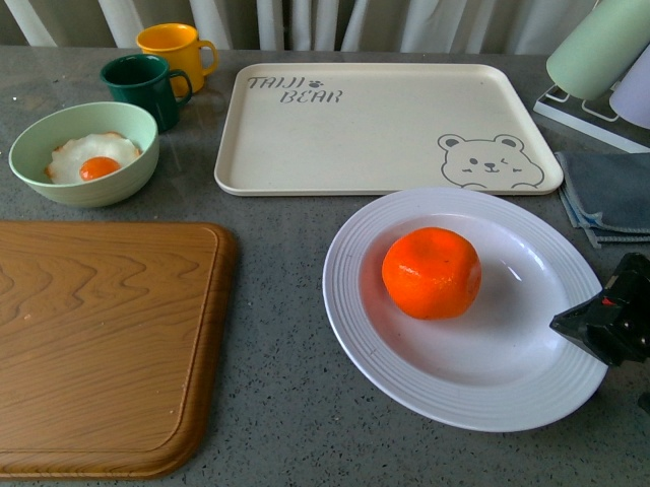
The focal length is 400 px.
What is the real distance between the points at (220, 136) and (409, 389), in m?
0.36
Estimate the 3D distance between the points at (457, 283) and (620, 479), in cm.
16.6
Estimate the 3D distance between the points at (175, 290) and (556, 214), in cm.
38.8
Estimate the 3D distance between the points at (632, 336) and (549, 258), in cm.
15.5
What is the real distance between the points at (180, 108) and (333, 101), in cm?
20.4
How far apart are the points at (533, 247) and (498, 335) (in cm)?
9.3
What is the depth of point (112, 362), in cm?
28.9
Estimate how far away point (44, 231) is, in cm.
38.2
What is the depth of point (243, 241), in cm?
38.8
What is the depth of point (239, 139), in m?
0.49
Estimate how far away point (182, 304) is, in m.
0.32
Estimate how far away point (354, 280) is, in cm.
31.9
